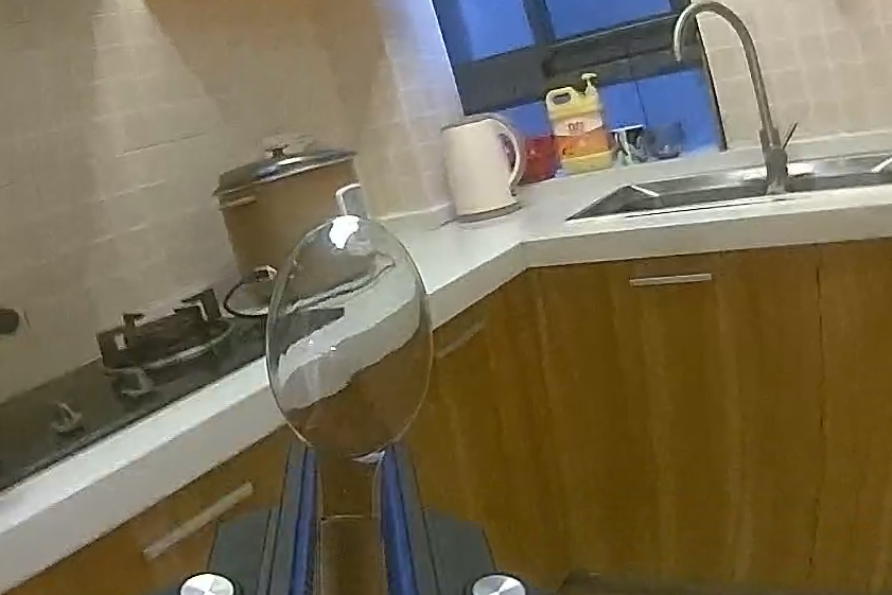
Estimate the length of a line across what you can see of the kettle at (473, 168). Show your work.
Actual size ≈ 19.9 cm
Edges: (445, 174), (524, 159)
Size in the image = sqrt((524 - 445)^2 + (174 - 159)^2) = 80 px
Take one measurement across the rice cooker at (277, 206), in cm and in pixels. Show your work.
Actual size ≈ 24.8 cm
Edges: (224, 223), (356, 182)
Size in the image = sqrt((356 - 224)^2 + (223 - 182)^2) = 138 px
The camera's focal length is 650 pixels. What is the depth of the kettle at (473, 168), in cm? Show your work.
Depth = focal length * actual size / size in the image = 650 * 19.9 / 80 = 161.7 cm
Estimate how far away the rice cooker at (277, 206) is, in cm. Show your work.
Depth = focal length * actual size / size in the image = 650 * 24.8 / 138 = 116.8 cm
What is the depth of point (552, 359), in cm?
116.9
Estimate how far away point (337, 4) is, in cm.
158.5
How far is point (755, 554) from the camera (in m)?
0.998
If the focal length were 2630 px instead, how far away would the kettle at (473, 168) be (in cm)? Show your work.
Depth = focal length * actual size / size in the image = 2630 * 19.9 / 80 = 654.2 cm
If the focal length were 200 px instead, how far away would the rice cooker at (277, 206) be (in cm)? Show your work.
Depth = focal length * actual size / size in the image = 200 * 24.8 / 138 = 35.9 cm
